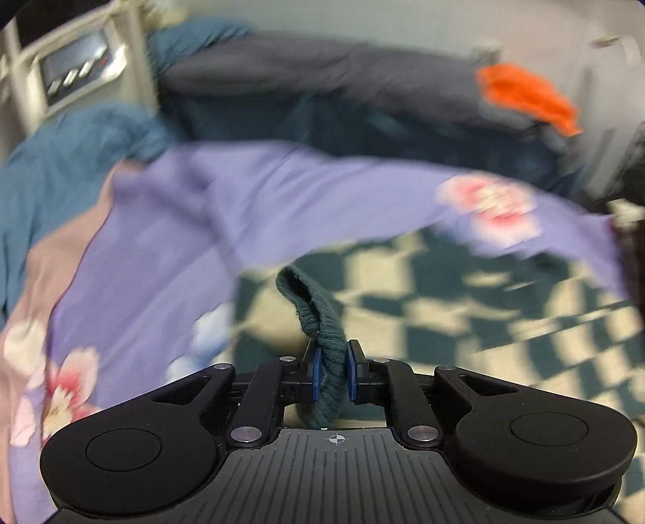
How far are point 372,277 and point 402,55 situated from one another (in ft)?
3.474

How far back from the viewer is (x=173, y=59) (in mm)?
888

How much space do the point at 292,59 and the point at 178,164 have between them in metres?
0.718

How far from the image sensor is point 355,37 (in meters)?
1.123

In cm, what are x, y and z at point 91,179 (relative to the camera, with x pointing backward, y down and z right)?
(-34.1, -14.9, -37.9)

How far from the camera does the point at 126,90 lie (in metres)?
0.492

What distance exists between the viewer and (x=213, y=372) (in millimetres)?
92

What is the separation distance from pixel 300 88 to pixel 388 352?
0.786 m

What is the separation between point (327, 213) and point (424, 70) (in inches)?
29.02

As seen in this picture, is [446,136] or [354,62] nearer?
[446,136]

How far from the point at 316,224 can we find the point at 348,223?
3.8 centimetres

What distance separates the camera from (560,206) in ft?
1.282

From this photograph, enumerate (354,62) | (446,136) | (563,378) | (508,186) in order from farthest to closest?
1. (354,62)
2. (446,136)
3. (508,186)
4. (563,378)

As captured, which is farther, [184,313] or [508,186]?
[508,186]

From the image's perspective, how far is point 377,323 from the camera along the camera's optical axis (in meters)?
0.246

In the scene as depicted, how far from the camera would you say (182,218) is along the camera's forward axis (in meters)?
0.312

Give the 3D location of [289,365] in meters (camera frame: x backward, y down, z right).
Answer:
(-0.102, 0.032, -0.015)

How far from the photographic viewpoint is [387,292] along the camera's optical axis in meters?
0.270

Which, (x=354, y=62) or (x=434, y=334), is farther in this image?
(x=354, y=62)

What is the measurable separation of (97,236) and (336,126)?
684mm

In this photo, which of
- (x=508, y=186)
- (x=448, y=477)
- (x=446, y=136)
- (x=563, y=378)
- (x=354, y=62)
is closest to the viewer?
(x=448, y=477)

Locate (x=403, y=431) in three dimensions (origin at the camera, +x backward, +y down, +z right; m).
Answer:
(-0.062, 0.037, 0.016)

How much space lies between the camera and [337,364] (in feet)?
0.421
